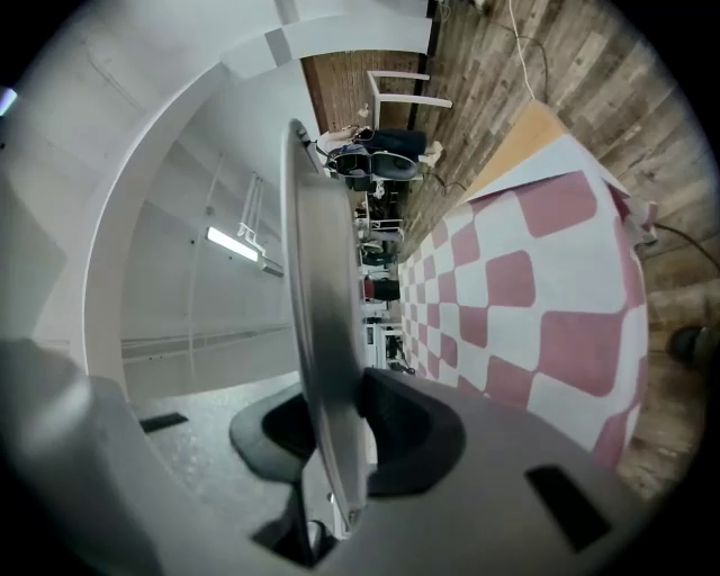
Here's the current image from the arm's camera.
- From where this photo was taken, how far away is the spot at pixel (x=363, y=150)?
- 4.6 feet
- From where this photo was taken, how far away is the spot at pixel (x=444, y=332)?
- 1.2 feet
- From where this photo was taken, how far away is the spot at pixel (x=226, y=302)?
- 9.2 feet
- From where this photo was taken, how far away is the spot at pixel (x=441, y=246)?
- 1.2 feet
- From where this photo was taken, how far away is the spot at pixel (x=230, y=190)?
- 8.0 feet
- From where this photo was taken, how far away is the spot at pixel (x=384, y=163)?
- 4.8 feet
- Compute the depth of the spot at pixel (x=252, y=379) in camera coordinates.
- 11.1 feet
